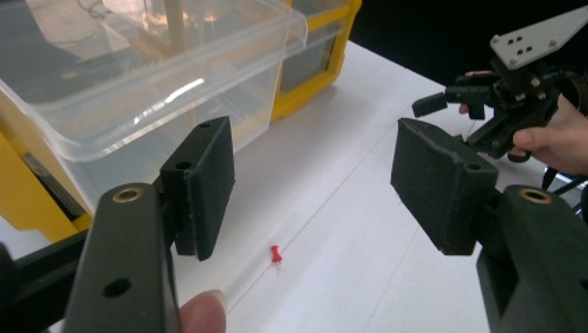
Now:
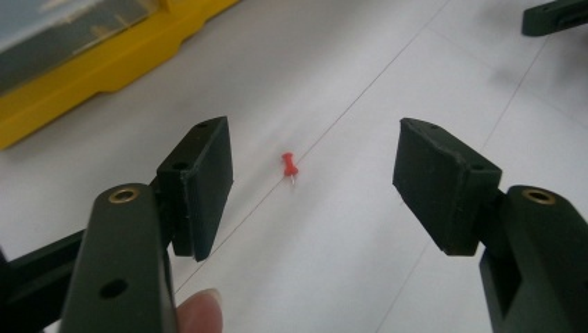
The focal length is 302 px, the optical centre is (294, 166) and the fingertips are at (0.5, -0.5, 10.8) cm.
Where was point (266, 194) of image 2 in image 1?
[259, 276]
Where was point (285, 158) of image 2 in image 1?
[272, 249]
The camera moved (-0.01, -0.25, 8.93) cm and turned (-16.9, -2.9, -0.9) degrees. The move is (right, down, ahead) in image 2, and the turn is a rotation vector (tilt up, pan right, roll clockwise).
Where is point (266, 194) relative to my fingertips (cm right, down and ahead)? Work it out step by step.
In image 1: (259, 276)
Lens distortion: small
With the camera's turn undone = (259, 276) rotated by (16.9, 2.9, 0.9) degrees = (275, 182)
Disparity in y = 182 - 194 = -12 px
Pixels from centre = 182 - 166 = 16 px
Depth = (focal length × move down - pixels from centre × move ahead) / disparity = (302 × (-0.25) - 16 × 8.93) / (-12) = (-75.5 - 142.88) / (-12) = -218.38 / (-12) = 18.2 cm
Right of the camera = (x - centre x) × depth / focal length = (266 - 294) × 18.2 / 302 = -1.7 cm
Down from the camera = (y - centre y) × depth / focal length = (194 - 166) × 18.2 / 302 = 1.7 cm
From the fingertips = (right, down, depth) - fingertips = (-1.7, 1.7, 18.2) - (0.5, -0.5, 10.8) = (-2.2, 2.2, 7.4) cm
Between the fingers? no
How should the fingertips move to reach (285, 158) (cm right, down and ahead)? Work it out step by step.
In image 1: (272, 249)
Lens distortion: small
With the camera's turn undone = (272, 249) rotated by (16.9, 2.9, 0.9) degrees = (287, 158)
Disparity in x = 287 - 285 = 2 px, too small to triangulate
Depth ≈ 18.8 cm
Right of the camera = (x - centre x) × depth / focal length = (285 - 294) × 18.8 / 302 = -0.6 cm
Down from the camera = (y - centre y) × depth / focal length = (158 - 166) × 18.8 / 302 = -0.5 cm
From the fingertips = (right, down, depth) - fingertips = (-0.6, -0.5, 18.8) - (0.5, -0.5, 10.8) = (-1.1, 0.0, 8.0) cm
Between the fingers? no
